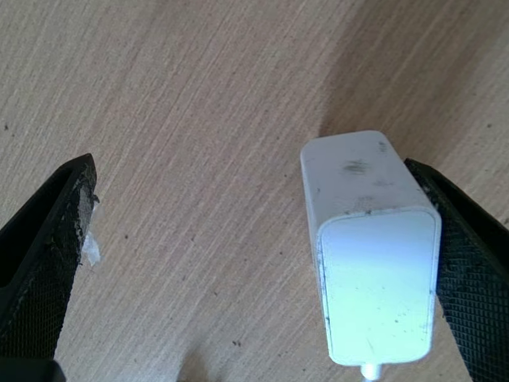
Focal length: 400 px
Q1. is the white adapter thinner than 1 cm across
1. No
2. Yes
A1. 1.

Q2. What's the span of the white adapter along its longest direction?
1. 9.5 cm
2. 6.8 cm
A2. 2.

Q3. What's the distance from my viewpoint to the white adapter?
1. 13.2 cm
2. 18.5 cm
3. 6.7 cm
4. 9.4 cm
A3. 4.

